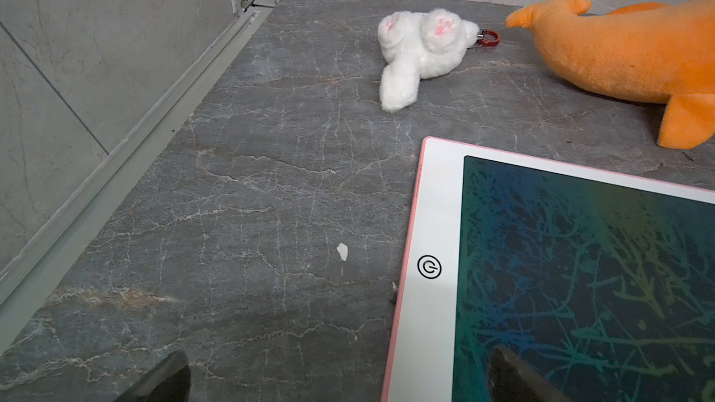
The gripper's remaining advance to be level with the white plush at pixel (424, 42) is 19.8 centimeters.
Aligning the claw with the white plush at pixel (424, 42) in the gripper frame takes 6.7 centimeters right and 8.8 centimeters up.
